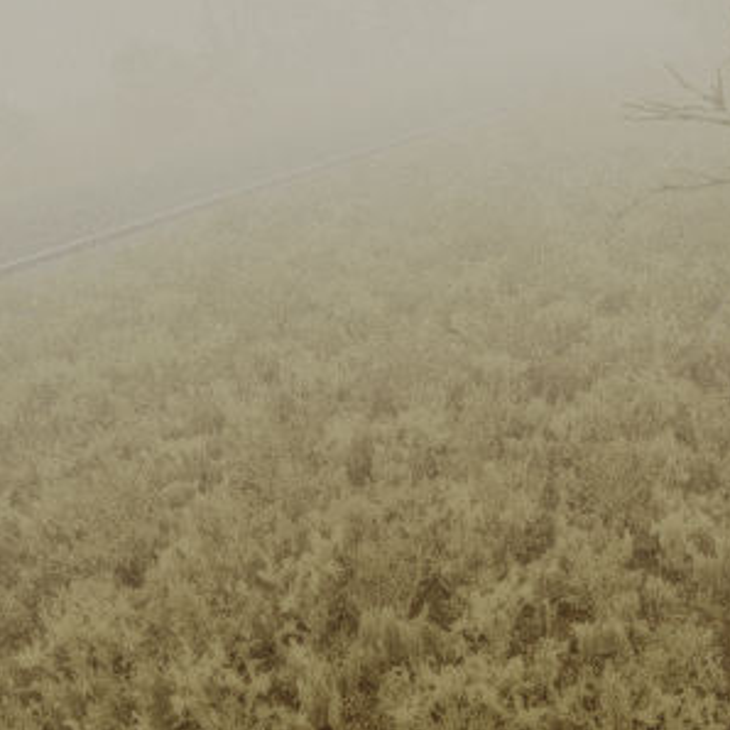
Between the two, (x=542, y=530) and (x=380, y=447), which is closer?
(x=542, y=530)

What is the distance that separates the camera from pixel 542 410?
6.38 meters

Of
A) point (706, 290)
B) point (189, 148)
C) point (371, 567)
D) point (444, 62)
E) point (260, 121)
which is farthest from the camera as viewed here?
point (444, 62)

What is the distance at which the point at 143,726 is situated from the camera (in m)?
3.73

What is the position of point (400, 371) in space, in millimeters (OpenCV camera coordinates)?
(353, 60, 7281)

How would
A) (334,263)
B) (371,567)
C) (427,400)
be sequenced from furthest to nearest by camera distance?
(334,263) → (427,400) → (371,567)

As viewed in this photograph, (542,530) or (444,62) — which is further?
(444,62)

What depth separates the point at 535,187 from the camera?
1346cm

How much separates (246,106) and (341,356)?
25.4 meters

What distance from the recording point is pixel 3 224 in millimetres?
17095

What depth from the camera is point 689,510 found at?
187 inches

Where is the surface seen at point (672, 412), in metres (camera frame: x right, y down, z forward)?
(2.25, 0.35, 5.58)

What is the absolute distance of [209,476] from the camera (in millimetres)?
6485

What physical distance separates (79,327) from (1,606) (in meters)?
5.60

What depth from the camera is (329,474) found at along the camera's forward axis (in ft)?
18.7

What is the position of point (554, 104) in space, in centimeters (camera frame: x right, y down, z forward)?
(508, -689, 2063)

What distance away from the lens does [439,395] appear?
6.49 m

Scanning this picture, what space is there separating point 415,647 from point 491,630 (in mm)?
501

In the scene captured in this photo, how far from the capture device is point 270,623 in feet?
15.5

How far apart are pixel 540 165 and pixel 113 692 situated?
13.4 metres

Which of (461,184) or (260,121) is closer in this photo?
(461,184)

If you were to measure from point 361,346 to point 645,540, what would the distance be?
11.6 ft
